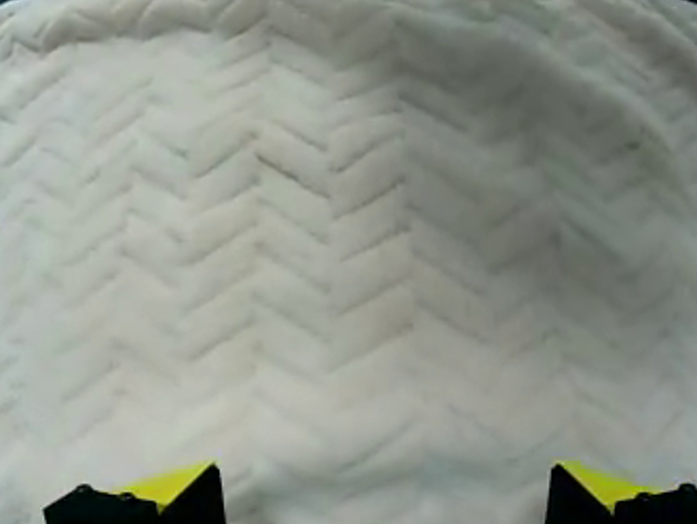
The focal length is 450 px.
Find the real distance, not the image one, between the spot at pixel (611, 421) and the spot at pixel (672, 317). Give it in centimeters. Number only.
5.0

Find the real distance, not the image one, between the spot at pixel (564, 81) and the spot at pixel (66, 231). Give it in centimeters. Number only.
20.9

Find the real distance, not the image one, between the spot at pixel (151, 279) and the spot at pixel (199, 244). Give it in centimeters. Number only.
2.1

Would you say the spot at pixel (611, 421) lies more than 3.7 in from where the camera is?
yes

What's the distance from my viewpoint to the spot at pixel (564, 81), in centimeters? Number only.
16.4

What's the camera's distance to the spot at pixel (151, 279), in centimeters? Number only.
14.2

